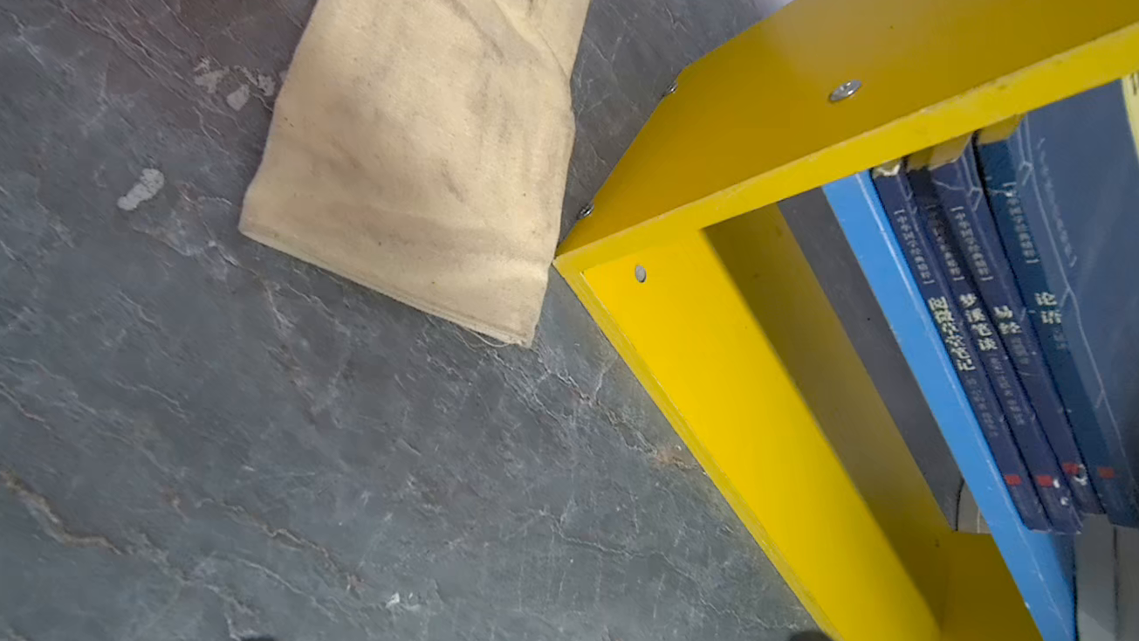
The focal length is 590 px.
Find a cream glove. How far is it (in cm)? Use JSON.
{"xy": [415, 168], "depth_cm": 25.3}
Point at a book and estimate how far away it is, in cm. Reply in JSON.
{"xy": [891, 175], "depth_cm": 19.6}
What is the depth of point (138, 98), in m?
0.195
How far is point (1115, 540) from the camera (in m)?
0.315
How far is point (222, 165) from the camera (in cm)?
20.9
